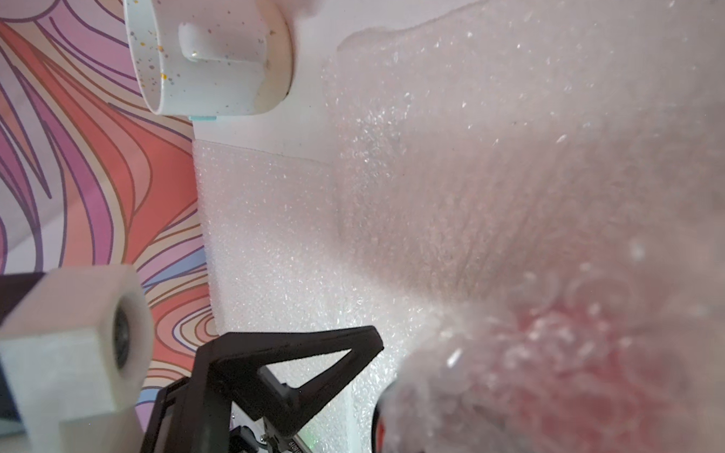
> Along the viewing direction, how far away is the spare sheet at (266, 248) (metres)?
0.429 metres
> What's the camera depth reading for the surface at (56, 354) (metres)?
0.096 metres
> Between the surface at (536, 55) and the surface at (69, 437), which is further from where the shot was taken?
the surface at (536, 55)
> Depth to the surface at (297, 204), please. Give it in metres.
0.347 metres
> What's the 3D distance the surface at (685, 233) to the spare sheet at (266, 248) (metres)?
0.385 metres
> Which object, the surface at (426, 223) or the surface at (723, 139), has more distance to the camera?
the surface at (426, 223)
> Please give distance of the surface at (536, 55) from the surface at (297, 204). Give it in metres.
0.243 metres
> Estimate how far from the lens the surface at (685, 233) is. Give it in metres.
0.112 metres
